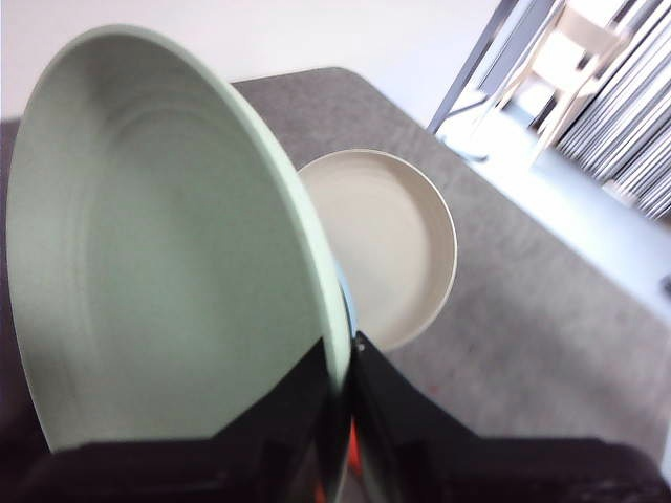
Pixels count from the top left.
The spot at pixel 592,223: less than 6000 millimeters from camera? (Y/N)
Y
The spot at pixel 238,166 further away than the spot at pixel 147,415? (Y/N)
N
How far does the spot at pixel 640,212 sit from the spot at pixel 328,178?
Somewhere around 3168 millimeters.
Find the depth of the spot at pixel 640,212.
Looks like 3022 millimeters.
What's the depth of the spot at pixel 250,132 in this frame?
Estimated at 115 millimeters.
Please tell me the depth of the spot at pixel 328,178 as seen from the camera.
Close to 485 millimeters.
